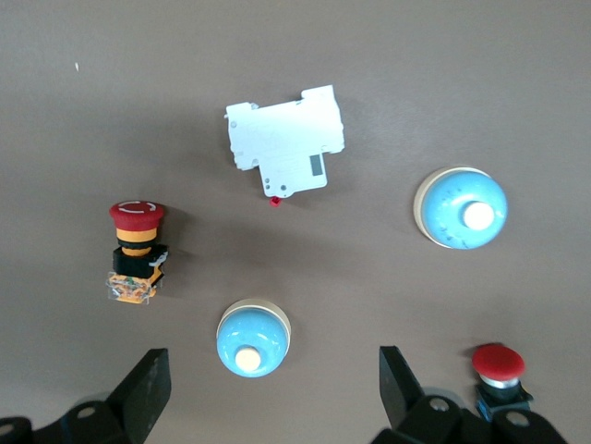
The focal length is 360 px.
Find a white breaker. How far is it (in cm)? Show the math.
Position in the image: (286, 141)
Endpoints: (234, 156), (343, 134)
Apparent size = sqrt((343 - 234)^2 + (156 - 134)^2) = 111 px
Actual size ≈ 7.7 cm
Depth = focal length * actual size / apparent size = 360 * 7.7 / 111 = 25.0 cm
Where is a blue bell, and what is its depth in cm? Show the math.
Position in the image: (251, 339)
Endpoints: (253, 299), (253, 377)
Apparent size = 377 - 299 = 78 px
Actual size ≈ 6.2 cm
Depth = focal length * actual size / apparent size = 360 * 6.2 / 78 = 28.6 cm
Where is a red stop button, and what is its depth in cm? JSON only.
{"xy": [134, 251], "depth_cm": 27.3}
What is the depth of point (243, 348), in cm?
27.8
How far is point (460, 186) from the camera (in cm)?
25.2
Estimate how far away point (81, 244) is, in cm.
30.4
